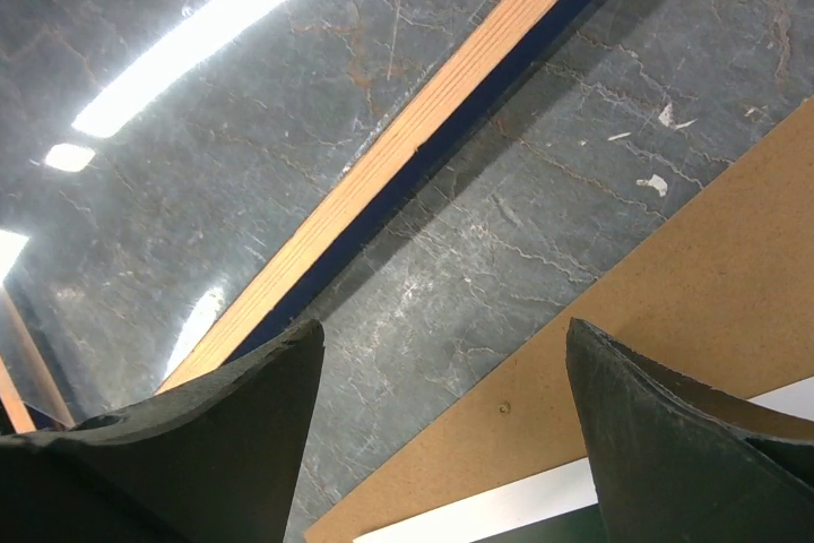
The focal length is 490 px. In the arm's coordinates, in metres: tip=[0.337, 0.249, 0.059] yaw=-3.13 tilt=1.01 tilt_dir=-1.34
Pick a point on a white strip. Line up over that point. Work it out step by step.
White strip: at (556, 491)
Spot straight below the gripper: (484, 326)
Gap right in the picture ≈ 0.027 m
Gap up in the picture ≈ -0.060 m
Picture right, in the arm's axes = (cos(yaw), sin(yaw)) = (cos(-3.13), sin(-3.13)) = (-1.000, -0.012)
Picture up, in the arm's axes = (-sin(yaw), cos(yaw)) = (0.012, -1.000)
Move = gap right × picture right + gap up × picture up = 0.027 × (-1.000, -0.012) + (-0.060) × (0.012, -1.000) = (-0.028, 0.060) m
Goal = tip + move = (0.337, 0.249) + (-0.028, 0.060) = (0.309, 0.309) m
Length of the move = √((-0.028)² + 0.060²) = 0.066 m
Lined up already (within 0.02 m)? 0.066 ≥ 0.02, so no
